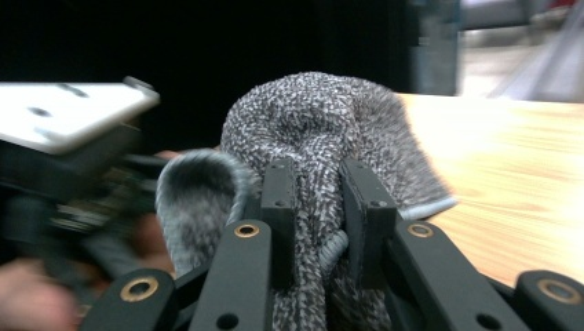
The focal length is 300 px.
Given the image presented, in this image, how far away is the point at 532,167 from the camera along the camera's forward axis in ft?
1.042

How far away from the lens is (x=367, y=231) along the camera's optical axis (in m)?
0.075

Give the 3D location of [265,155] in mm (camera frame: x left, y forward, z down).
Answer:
(9, 107, -4)

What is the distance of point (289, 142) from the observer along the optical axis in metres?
0.116

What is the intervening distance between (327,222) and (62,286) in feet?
0.385

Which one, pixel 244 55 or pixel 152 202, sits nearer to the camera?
pixel 152 202

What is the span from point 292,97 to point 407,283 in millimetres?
76

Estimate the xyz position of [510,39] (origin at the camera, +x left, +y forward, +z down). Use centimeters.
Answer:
(-200.5, 271.7, -115.1)

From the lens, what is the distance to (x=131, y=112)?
0.141m

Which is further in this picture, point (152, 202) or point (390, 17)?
point (390, 17)

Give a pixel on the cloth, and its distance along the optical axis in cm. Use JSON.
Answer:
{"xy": [324, 124], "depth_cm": 11.1}

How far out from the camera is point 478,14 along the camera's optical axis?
238.6cm

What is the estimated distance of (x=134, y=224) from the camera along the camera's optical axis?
0.169 meters

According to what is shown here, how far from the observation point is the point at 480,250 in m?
0.248

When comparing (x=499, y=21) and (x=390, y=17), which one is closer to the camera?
(x=390, y=17)

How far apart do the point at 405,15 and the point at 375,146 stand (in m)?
1.392

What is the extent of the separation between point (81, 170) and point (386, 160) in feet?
0.429

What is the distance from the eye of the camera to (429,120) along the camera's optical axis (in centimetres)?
46.2
